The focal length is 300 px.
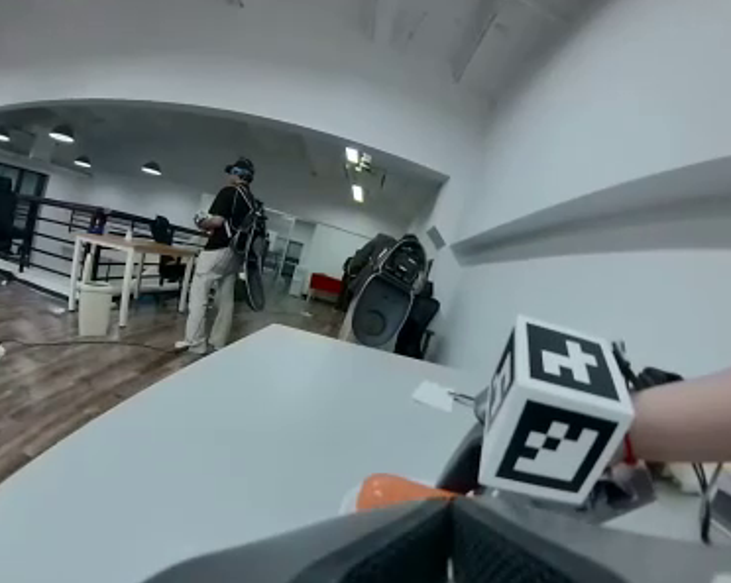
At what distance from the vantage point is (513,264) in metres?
1.573

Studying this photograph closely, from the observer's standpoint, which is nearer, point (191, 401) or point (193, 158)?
point (191, 401)

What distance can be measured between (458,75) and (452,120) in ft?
1.545

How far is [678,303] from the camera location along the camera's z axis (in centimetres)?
52.3

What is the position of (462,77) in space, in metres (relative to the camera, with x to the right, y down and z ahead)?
(0.803, -2.086, 2.519)

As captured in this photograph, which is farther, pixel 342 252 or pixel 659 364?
pixel 342 252

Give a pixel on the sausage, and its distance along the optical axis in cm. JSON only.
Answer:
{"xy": [390, 491], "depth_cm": 19.5}

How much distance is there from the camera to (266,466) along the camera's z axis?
27.1cm

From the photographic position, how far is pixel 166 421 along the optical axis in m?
0.300

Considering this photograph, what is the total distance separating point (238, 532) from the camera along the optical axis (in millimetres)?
180

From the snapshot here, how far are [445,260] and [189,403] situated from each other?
259.2 cm

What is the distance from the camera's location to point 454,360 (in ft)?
6.364

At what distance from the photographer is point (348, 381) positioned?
57.2 centimetres

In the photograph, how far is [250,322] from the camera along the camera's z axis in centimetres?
359.3

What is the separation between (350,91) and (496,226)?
197.0 centimetres

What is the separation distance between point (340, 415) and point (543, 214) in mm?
1263

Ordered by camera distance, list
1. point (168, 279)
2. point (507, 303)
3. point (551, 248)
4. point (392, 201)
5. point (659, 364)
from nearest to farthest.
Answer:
point (659, 364) < point (551, 248) < point (507, 303) < point (168, 279) < point (392, 201)

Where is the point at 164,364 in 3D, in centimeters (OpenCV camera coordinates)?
(-144.3, 44.9, 195.9)
